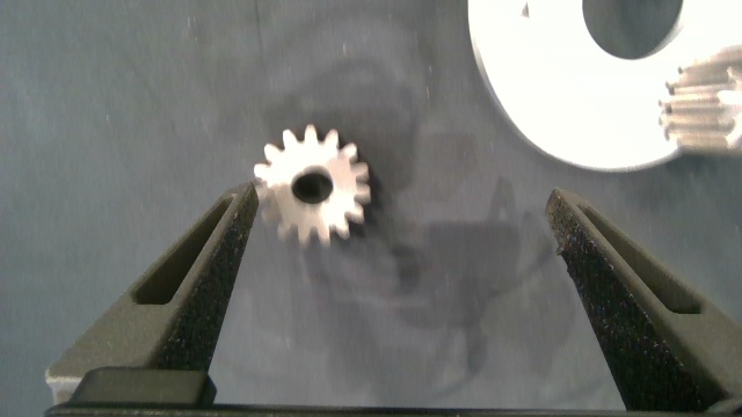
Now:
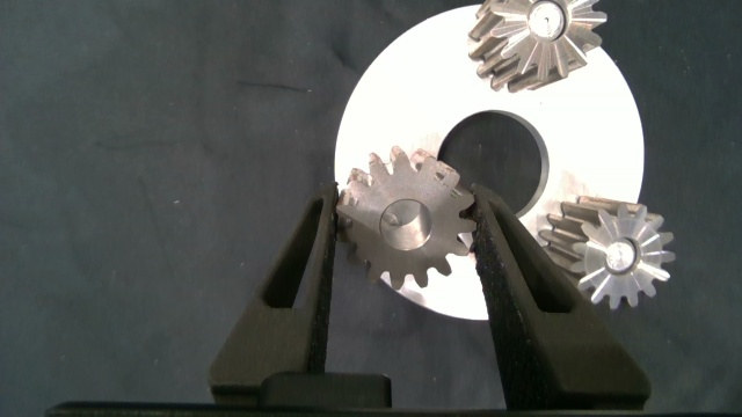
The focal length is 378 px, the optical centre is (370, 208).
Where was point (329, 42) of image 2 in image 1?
out of view
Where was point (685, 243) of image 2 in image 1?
out of view
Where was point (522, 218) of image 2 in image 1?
[638, 68]
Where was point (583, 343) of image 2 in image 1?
on the gripper
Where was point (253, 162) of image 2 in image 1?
out of view
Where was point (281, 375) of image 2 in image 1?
on the gripper
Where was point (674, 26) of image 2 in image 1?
out of view
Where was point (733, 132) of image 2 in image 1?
out of view
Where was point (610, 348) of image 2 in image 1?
on the gripper
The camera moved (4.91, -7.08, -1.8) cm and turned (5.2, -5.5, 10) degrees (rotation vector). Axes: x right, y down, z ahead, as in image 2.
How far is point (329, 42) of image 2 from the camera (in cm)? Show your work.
Match in image 1: out of view, so can't triangulate
Estimated depth ≈ 16.5 cm
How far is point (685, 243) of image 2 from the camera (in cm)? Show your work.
Match in image 1: out of view, so can't triangulate
Estimated depth ≈ 18.6 cm
